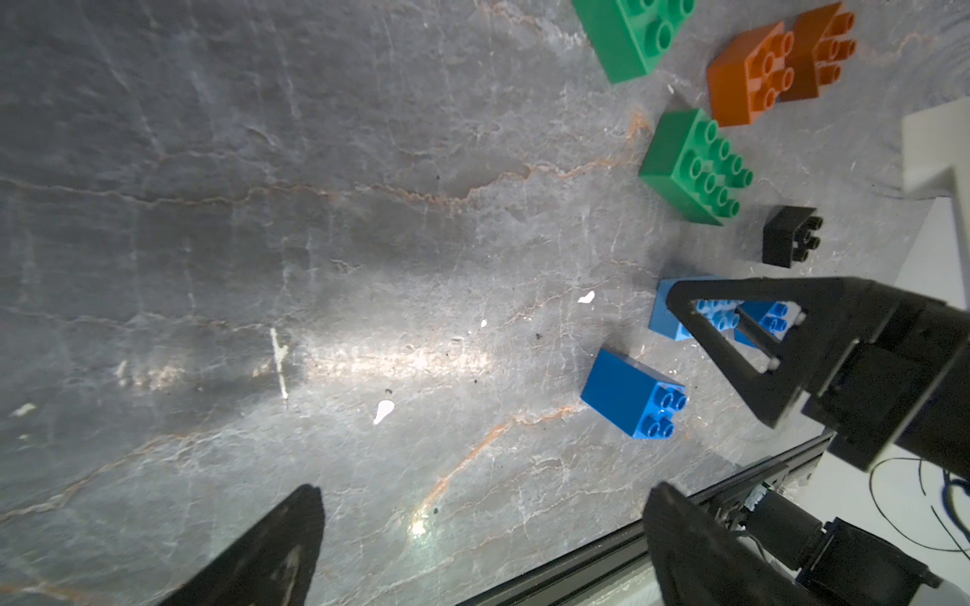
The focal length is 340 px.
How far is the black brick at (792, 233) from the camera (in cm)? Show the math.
Real span ≈ 4.3 cm
Endpoints: (790, 267), (794, 206)
Apparent span = √((794 − 790)² + (267 − 206)²) = 61 px
Depth = focal length × real span / apparent span = 340 × 4.3 / 61 = 24.0 cm
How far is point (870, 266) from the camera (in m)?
0.41
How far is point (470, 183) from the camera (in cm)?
13.2
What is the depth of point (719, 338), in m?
0.18
